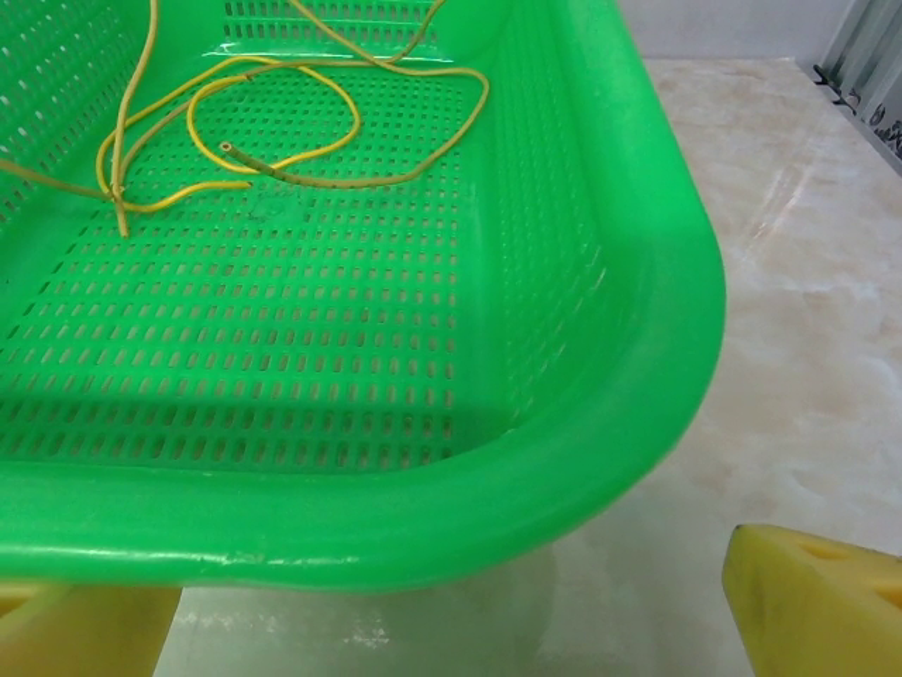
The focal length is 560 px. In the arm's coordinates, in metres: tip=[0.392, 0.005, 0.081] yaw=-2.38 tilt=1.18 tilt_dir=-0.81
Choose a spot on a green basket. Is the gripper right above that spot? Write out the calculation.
Green basket: pixel (371, 388)
Where the gripper would land: (455, 554)
Error right in the image: about -0.027 m
Error up in the image: about 0.081 m
Image right, in the arm's axes = (cos(yaw), sin(yaw)) = (cos(-2.38), sin(-2.38)) = (-0.724, -0.690)
Image up, in the arm's axes = (-sin(yaw), cos(yaw)) = (0.690, -0.724)
Move = error right * image right + error up * image up = -0.027 * (-0.724, -0.690) + 0.081 * (0.690, -0.724) = (0.075, -0.040) m
Goal = tip + move = (0.392, 0.005) + (0.075, -0.040) = (0.467, -0.035) m
Distance to move = sqrt(0.075^2 + (-0.040)^2) = 0.085 m
Lined up (within 0.02 m)? 0.085 >= 0.02, so no
